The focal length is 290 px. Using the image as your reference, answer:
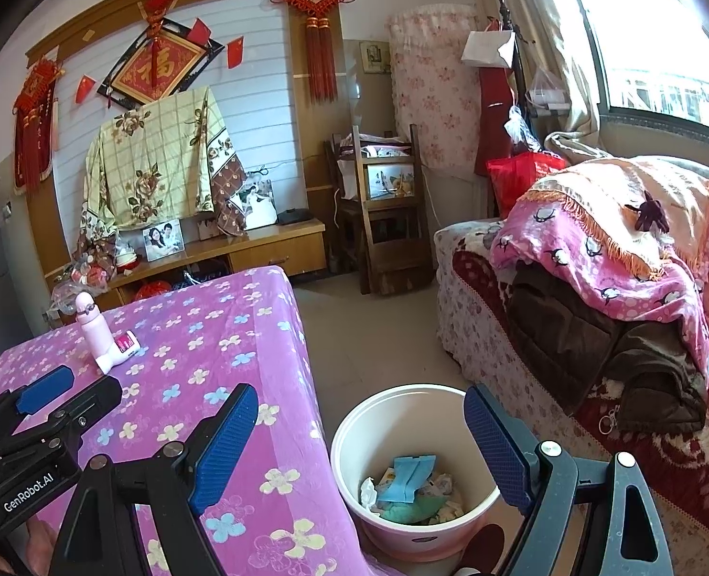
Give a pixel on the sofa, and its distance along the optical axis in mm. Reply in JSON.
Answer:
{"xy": [474, 323], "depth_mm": 823}

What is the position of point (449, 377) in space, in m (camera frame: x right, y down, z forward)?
(0.340, 0.318, 0.983)

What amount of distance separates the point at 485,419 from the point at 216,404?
0.394 m

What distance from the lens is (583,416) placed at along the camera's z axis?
38.8 cm

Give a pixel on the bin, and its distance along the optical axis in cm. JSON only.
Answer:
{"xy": [354, 453], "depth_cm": 44.3}

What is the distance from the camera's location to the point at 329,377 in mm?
1073

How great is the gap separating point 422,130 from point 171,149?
1.449 metres

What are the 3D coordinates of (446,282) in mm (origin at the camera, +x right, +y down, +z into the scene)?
(310, -22, 963)

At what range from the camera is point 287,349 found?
491mm

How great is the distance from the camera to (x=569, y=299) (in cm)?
48.7

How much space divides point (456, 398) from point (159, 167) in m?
1.809

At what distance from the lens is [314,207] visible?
1852 millimetres

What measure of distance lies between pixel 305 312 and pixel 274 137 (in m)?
1.109

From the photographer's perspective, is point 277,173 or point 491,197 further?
point 277,173

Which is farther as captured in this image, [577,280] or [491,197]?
[491,197]

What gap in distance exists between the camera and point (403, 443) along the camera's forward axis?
0.526 m

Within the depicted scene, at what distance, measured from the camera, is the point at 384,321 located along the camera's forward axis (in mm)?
1391

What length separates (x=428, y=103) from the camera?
142.4cm

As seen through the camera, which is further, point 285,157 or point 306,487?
point 285,157
